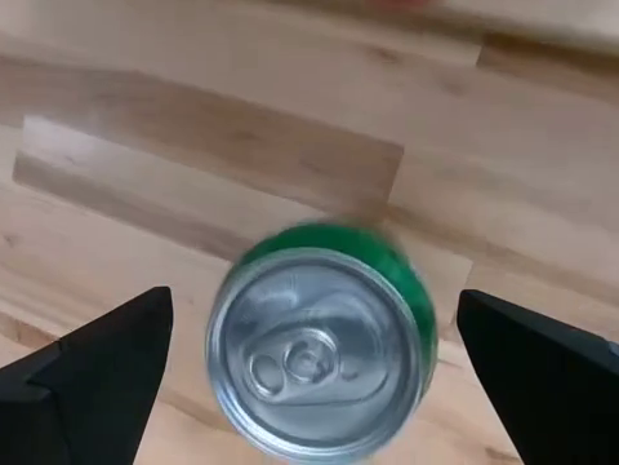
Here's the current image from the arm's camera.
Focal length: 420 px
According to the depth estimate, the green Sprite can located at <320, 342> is 10.7 centimeters from the camera.
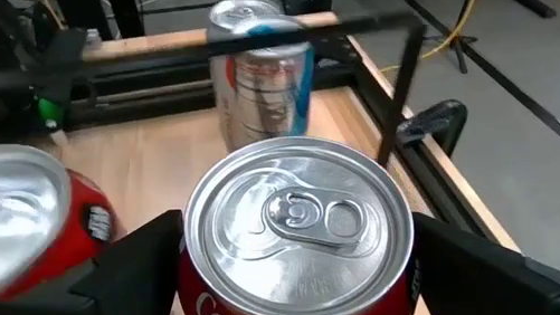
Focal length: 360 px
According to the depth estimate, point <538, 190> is 136.2 centimeters from the camera.
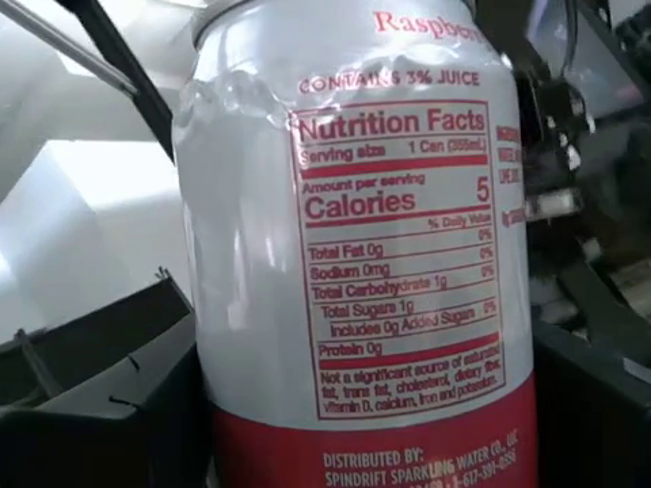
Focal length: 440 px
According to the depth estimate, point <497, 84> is 7.4 centimeters from the camera.
